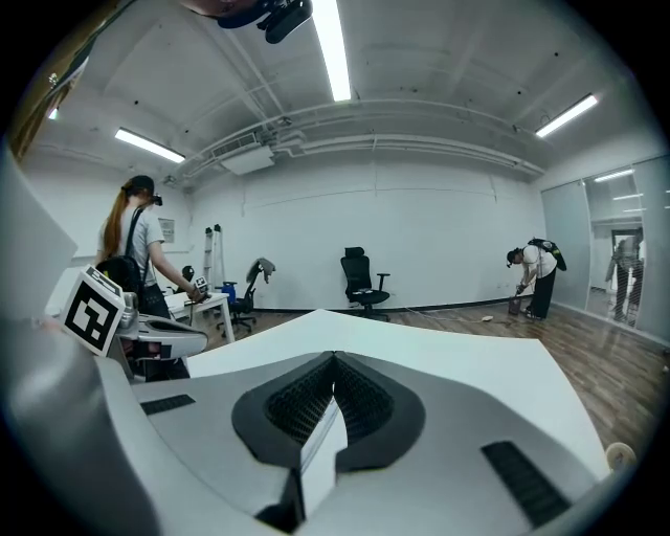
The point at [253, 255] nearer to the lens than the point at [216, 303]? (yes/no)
No
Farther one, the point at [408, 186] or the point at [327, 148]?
The point at [408, 186]
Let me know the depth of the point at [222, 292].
1.81 meters
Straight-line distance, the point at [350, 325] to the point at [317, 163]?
2.81 meters
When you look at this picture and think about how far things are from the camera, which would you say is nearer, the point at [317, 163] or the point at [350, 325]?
The point at [350, 325]
